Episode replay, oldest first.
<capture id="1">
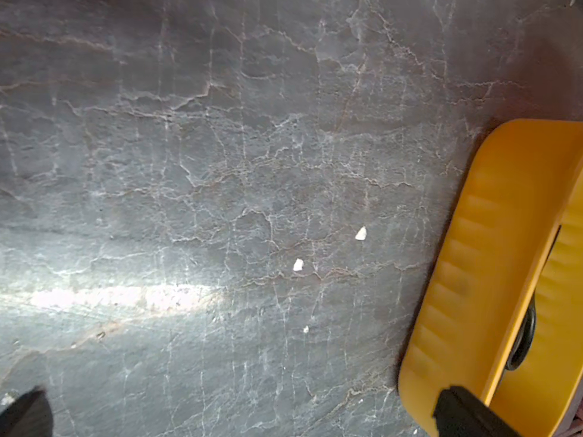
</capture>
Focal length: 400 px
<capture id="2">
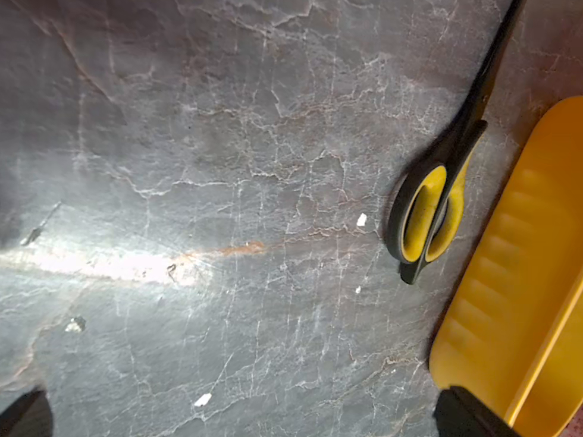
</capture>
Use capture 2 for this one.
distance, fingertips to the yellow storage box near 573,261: 233 millimeters
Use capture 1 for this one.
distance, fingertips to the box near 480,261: 222 millimeters
